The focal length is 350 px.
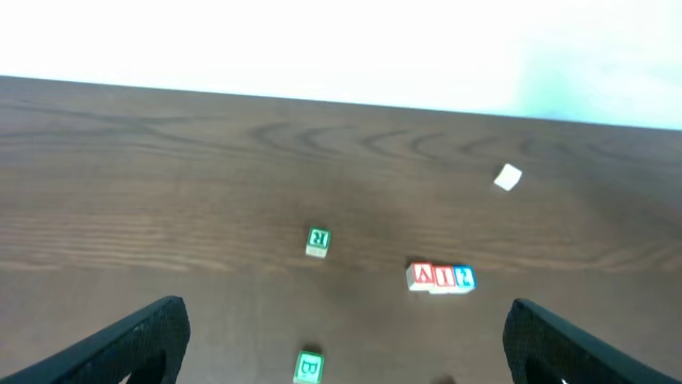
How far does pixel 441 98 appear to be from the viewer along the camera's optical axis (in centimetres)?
72.6

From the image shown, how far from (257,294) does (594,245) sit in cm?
56.8

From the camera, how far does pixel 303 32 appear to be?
59.1 centimetres

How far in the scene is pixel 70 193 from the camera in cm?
50.0

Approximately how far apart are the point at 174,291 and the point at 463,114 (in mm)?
622

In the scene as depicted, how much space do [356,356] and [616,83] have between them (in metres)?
0.768

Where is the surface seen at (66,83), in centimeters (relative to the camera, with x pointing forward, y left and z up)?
(61.0, 49.4, 19.3)

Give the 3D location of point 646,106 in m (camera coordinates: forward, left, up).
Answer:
(0.780, -0.689, 0.196)

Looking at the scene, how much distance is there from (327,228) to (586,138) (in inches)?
24.51

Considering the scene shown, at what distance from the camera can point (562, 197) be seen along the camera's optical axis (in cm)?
64.4

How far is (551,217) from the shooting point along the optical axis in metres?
0.614

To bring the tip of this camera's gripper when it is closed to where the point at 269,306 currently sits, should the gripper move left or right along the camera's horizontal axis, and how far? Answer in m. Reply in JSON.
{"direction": "left", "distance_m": 0.098}

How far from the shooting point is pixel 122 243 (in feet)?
1.555

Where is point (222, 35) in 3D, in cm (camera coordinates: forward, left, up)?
(58.4, 20.6, 26.6)

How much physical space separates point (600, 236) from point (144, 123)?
0.822 meters

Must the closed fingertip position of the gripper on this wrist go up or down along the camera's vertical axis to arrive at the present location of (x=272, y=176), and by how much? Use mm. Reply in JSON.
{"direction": "up", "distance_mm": 60}

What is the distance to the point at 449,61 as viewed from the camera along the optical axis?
65.5 centimetres

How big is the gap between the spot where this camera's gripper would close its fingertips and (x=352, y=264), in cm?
42.1

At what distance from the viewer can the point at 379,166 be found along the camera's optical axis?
61.7cm

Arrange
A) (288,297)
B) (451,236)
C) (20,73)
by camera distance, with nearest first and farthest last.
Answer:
(288,297)
(451,236)
(20,73)

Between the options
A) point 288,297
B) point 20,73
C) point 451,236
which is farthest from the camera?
point 20,73

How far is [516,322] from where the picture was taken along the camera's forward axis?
0.293ft

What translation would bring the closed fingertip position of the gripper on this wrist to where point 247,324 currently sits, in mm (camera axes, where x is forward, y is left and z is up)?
(348, 122, -136)

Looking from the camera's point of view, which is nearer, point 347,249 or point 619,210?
point 347,249

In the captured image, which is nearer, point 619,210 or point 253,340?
point 253,340

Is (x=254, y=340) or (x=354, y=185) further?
(x=354, y=185)

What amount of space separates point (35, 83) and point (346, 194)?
1.896ft
